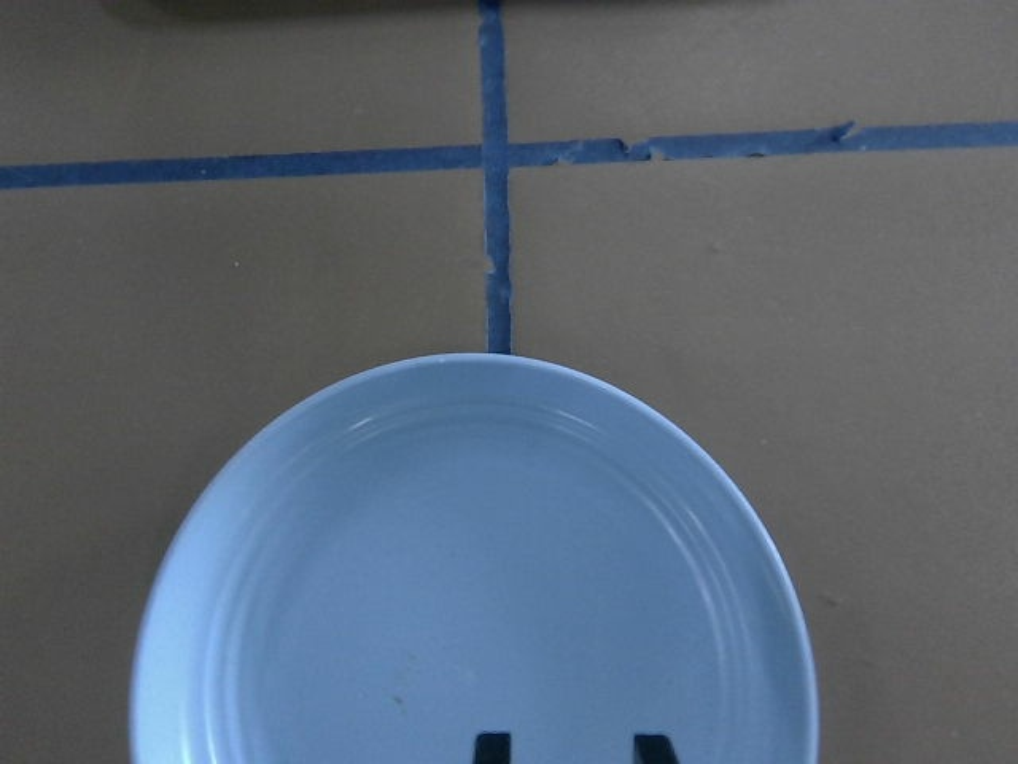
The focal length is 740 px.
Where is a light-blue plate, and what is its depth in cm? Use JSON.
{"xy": [462, 548], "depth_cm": 24.7}
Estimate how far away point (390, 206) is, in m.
0.276
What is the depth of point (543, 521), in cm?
24.7
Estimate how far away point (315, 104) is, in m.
0.286
